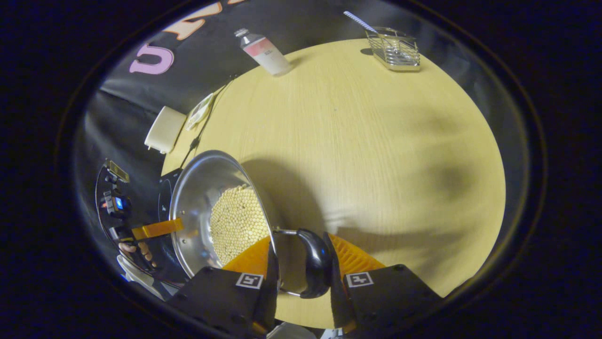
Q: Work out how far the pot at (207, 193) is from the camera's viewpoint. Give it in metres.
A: 0.240 metres
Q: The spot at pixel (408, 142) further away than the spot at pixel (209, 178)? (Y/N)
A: N
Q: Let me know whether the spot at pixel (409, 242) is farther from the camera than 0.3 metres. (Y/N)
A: N
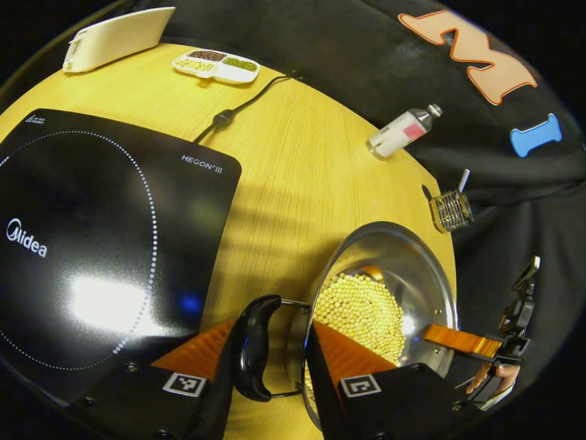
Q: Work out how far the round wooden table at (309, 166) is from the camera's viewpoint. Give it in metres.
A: 0.308 metres
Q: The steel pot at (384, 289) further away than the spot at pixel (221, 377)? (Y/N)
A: Y
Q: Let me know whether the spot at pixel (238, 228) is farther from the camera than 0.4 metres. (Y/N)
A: N
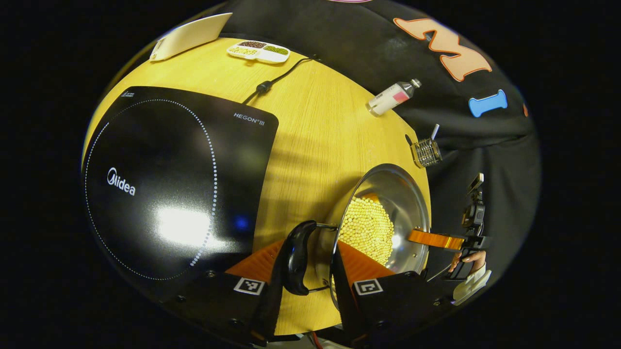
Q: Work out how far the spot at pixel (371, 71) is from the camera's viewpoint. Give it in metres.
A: 0.391 metres
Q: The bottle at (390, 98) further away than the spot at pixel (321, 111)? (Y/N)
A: Y
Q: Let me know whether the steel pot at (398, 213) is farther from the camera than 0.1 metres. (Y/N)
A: Y
